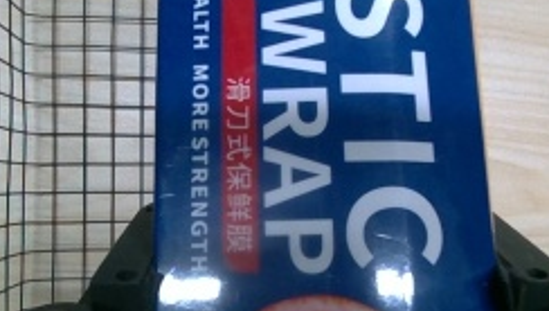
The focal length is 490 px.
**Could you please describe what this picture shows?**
A blue box of plastic wrap with white lettering and a red strip of Chinese text is seen up close between dark gripper fingers, with a wire mesh and a light wood-grain surface behind it.

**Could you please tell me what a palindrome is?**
A palindrome is a word or phrase that reads the same forwards and backwards, such as "level".

**What distance is the blue plastic wrap box @ (327, 201) from the camera at (metres)? Tell me briefly.**
Roughly 0.078 m.

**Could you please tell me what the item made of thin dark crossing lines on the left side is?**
A wire mesh basket or rack

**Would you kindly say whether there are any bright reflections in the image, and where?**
Yes, glare spots near the bottom

**I want to know how far point (401, 1) is from the camera. (Unit: metres) Tell me briefly.**
Approximately 0.088 m.

